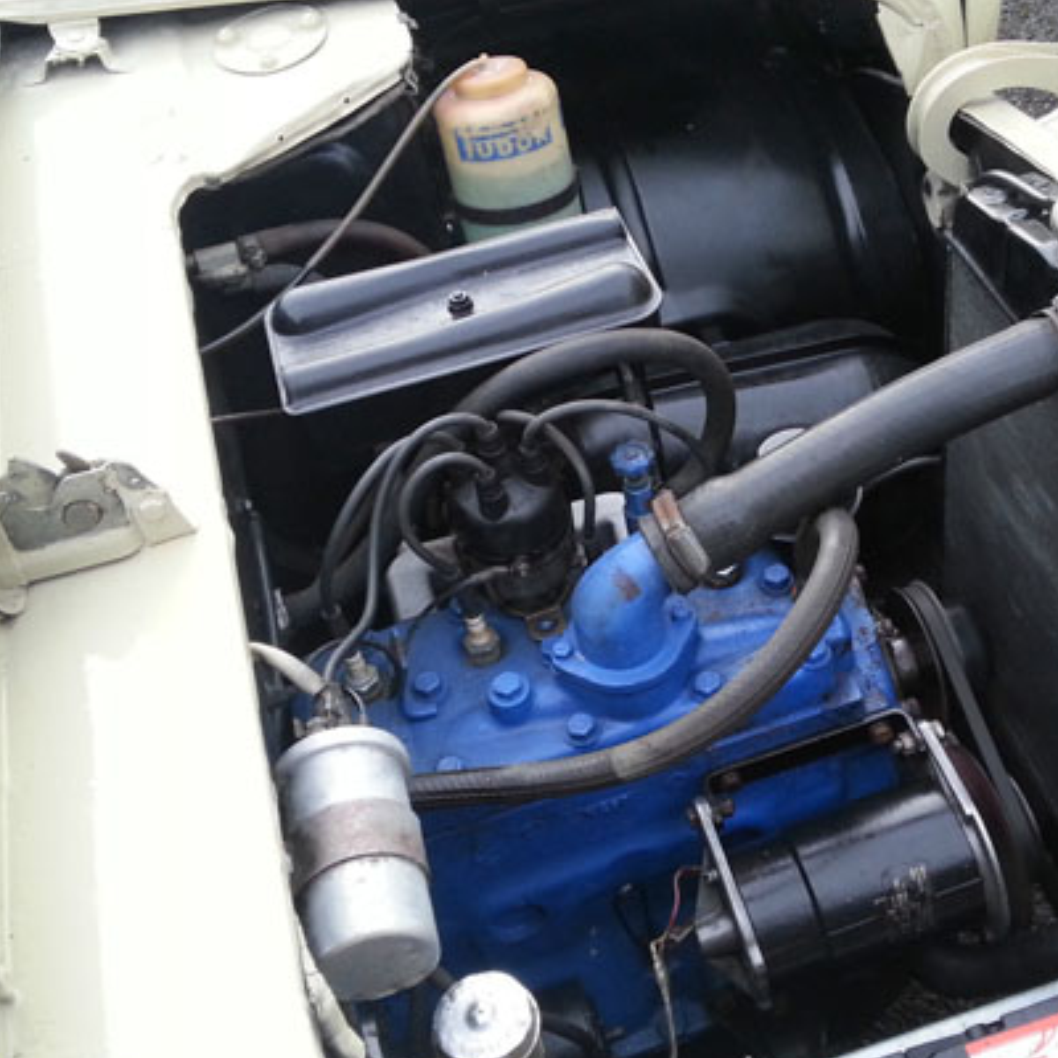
> What distance is the black wire @ [350, 215] from the camera at?
1.52 meters
> Do you know how wide the silver canister @ [358, 860] is?
0.07 meters
> Looking at the picture, what's the actual width of the blue engine block @ [644, 829]?
0.36 meters
> Estimate the actual length of the silver canister @ [358, 860].
0.14 meters
> From the camera's point of view, which is nearer: the silver canister @ [358, 860] or the black rubber hose @ [689, 726]?
the silver canister
> What is the distance between the camera and the metal hinge plate @ [64, 522]?
1.17 meters
> Tell me if the black rubber hose @ [689, 726] is wider than 0.06 meters.
no
